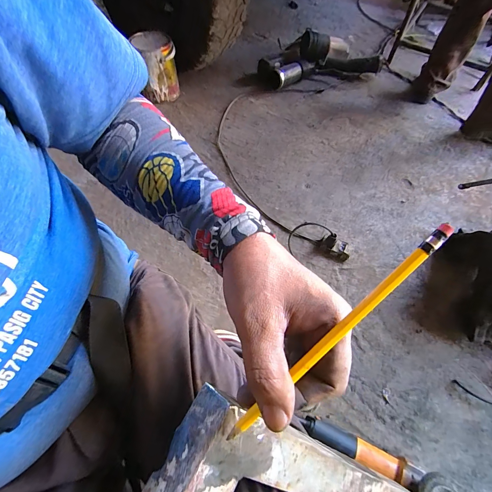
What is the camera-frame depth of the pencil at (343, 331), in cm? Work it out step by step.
Edges: (230, 437), (450, 226)
Actual size across the line of sight ≈ 17.9 cm
Apparent size = √((450 - 230)² + (437 - 226)²) = 305 px
Focal length ≈ 280 px
Depth = focal length · actual size / apparent size = 280 · 17.9 / 305 = 16.4 cm
